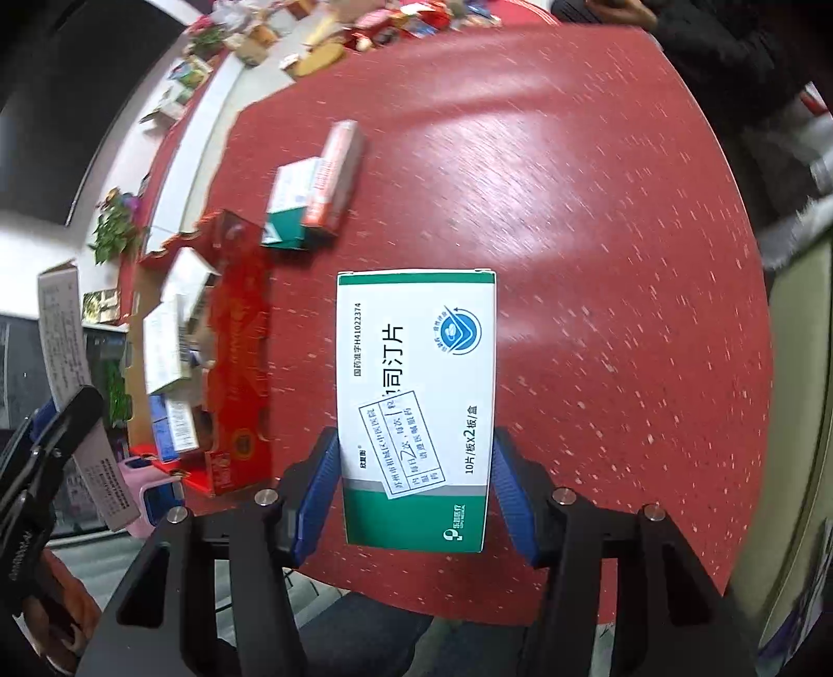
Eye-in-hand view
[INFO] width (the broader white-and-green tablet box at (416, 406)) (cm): 5.7
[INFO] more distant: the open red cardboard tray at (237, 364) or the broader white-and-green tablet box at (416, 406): open red cardboard tray
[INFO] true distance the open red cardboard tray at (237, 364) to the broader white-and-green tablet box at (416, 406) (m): 0.264
